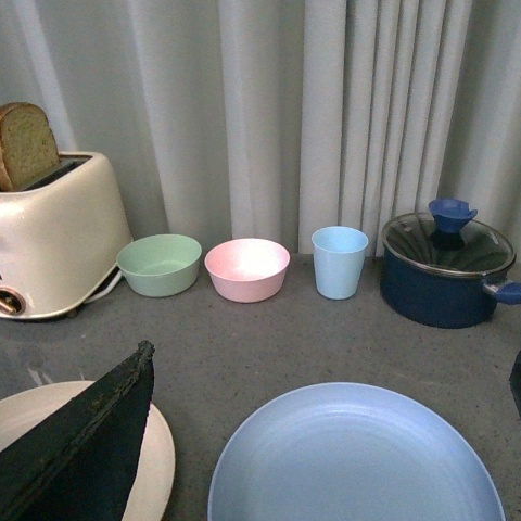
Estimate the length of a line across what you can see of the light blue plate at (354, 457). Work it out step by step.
Physical size ≈ 20.9 cm
Edge pixels: (223, 451), (474, 451)
Apparent size = 474 - 223 = 251 px
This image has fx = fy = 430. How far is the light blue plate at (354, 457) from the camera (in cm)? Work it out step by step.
Depth = focal length * physical size / apparent size = 430 * 20.9 / 251 = 35.8 cm
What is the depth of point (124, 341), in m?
0.52
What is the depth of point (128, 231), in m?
0.68
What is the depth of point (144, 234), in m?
0.74
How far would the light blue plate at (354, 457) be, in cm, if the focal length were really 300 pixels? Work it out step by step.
Depth = focal length * physical size / apparent size = 300 * 20.9 / 251 = 25.0 cm
